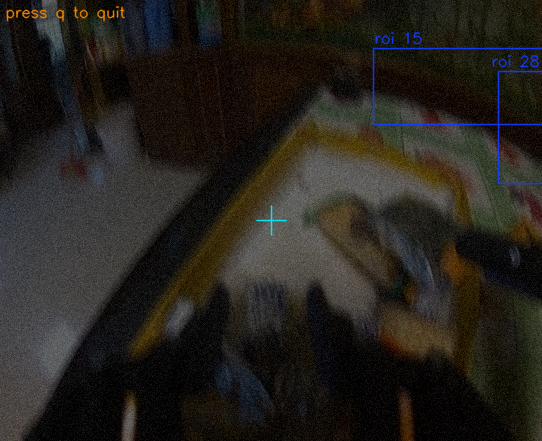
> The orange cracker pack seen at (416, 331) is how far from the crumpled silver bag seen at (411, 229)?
6.4 cm
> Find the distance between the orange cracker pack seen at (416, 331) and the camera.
13.2 cm
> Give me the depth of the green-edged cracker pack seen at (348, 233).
19.0 cm
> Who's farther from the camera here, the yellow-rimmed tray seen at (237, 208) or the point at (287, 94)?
the point at (287, 94)
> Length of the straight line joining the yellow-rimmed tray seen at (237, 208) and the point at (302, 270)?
7.0 cm
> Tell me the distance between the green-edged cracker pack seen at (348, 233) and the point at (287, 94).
116.9 cm
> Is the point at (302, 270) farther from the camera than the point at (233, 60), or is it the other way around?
the point at (233, 60)
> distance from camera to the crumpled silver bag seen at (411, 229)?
14.5 cm
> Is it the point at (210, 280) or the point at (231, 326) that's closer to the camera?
the point at (231, 326)
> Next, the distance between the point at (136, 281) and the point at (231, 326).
11.1 cm
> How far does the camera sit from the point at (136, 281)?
19.4 cm
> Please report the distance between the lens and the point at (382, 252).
16.7 cm
